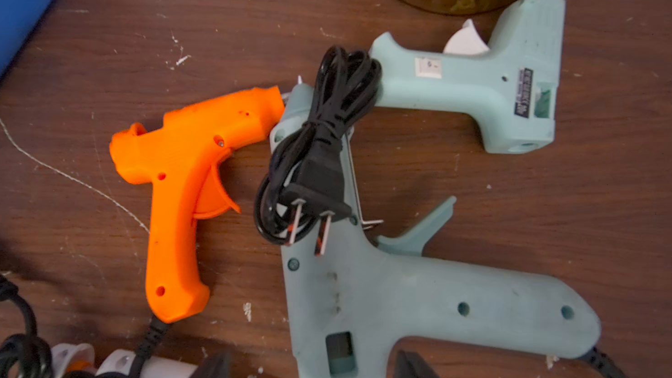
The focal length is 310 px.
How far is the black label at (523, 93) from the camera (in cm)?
18.1
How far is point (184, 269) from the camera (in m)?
0.158
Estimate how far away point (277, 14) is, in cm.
22.2
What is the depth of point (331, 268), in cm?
14.0
